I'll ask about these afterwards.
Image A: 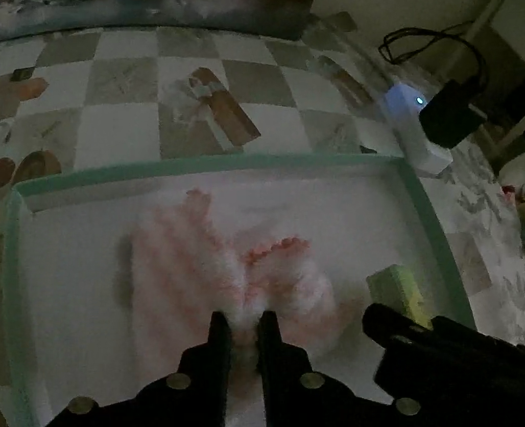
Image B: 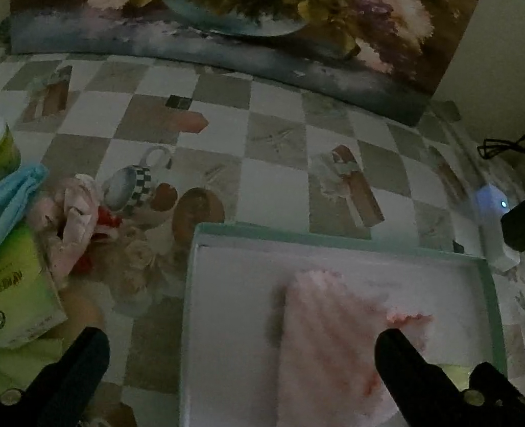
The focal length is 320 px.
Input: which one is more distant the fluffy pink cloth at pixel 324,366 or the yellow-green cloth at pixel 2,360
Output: fluffy pink cloth
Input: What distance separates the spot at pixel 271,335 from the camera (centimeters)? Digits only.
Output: 19.9
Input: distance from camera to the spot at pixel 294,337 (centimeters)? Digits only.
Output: 19.0
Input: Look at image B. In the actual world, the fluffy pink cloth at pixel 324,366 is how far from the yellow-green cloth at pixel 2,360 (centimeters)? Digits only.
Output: 19.5
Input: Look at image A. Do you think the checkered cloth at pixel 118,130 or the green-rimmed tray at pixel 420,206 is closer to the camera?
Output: checkered cloth
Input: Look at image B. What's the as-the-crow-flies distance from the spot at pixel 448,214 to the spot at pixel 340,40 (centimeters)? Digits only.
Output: 23.8
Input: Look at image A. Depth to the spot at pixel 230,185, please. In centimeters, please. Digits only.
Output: 20.6
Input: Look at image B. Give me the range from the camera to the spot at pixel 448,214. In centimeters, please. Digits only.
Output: 32.0
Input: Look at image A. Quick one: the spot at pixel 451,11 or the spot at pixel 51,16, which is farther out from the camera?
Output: spot at pixel 451,11
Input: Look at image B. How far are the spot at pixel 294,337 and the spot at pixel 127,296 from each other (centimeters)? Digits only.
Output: 11.5
